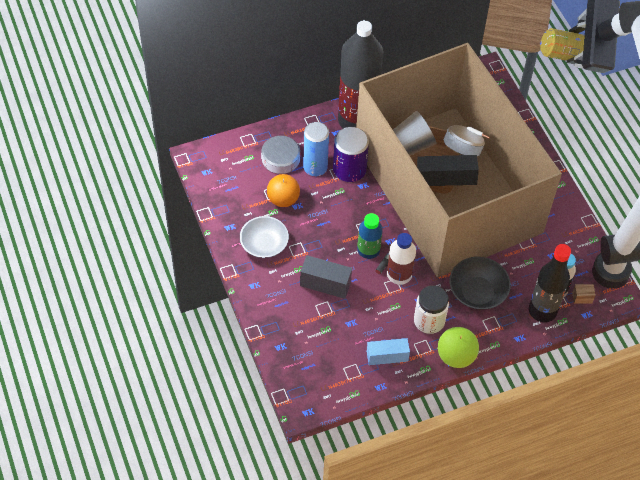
Tell me how far it is between the block located at [449, 170] and the bottle located at [401, 259]. Reply in plain English.
Close to 0.24 metres.
Tell me how far it is between the point at [632, 3] and the can located at [316, 149]. Reply in plain English.
Close to 0.71 metres.
Tell me how far it is between the bowl located at [480, 283] and the point at [310, 270]. Reply in plain English.
Close to 0.36 metres.
Tell me how far it is between the point at [556, 129] and the point at [515, 270]. Reply in plain English.
Close to 1.41 metres.
Tell me how far it is between the point at [102, 116] and the point at [465, 78]. Reply in plain English.
Close to 1.55 metres.
i need the depth for the can located at [316, 149]
Reply in plain English.
2.75 metres, roughly.
